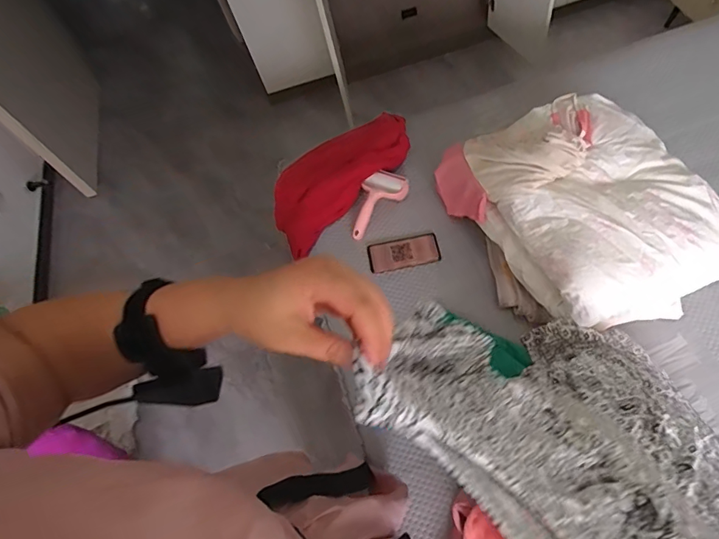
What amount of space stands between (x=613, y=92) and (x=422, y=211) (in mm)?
579

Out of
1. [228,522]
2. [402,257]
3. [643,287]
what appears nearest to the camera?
[228,522]

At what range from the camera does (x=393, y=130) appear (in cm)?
112.0

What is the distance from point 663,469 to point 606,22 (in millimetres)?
1961

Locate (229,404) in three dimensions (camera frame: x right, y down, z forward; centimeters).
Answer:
(-38.7, 40.7, 147.4)

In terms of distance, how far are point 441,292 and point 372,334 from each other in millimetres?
679

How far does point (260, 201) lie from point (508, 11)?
3.989 feet

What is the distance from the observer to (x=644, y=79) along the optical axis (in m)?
1.10

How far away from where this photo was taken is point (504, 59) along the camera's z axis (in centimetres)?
173.9

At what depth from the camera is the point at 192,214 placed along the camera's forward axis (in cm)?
187.8

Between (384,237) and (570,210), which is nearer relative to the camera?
(570,210)

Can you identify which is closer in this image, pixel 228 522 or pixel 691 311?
pixel 228 522

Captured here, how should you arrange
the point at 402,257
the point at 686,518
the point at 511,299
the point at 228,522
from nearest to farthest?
the point at 228,522
the point at 686,518
the point at 511,299
the point at 402,257

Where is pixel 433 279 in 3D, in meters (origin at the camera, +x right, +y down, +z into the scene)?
(0.162, 0.021, 0.994)

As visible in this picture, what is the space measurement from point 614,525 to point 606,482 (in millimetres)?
43

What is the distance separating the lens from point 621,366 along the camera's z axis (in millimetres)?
691

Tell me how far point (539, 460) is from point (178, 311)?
30.5cm

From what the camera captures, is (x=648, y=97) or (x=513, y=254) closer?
(x=513, y=254)

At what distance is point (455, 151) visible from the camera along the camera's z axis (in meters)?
1.01

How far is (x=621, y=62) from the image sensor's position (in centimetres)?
111.7

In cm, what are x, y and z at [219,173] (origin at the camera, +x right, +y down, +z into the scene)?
(-52.5, -36.8, 182.6)

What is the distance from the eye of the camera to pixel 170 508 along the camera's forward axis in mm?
252

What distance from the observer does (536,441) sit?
38.0cm
